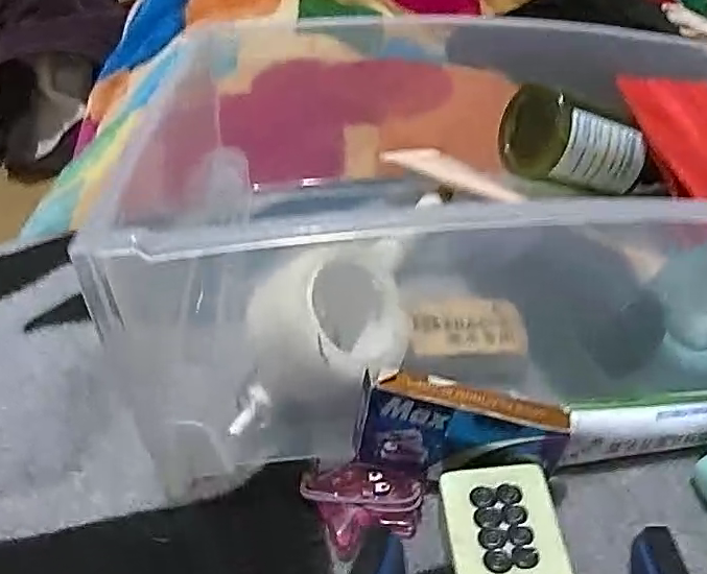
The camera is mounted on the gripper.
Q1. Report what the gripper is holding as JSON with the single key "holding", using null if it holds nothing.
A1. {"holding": null}

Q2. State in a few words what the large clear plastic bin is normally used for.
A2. Storing things

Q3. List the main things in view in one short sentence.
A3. There is a clear plastic bin holding a white roll, a jar and other items, with a blue and orange box, a pink clip and a pale tile with black circles in front, and a colourful cloth behind.

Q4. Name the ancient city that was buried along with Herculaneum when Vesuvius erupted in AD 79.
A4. Pompeii

Q5. From the camera, how far is the spot at 458,420?
A5. 139 mm

Q6. distance camera the tape roll at 332,314
A6. 132 mm

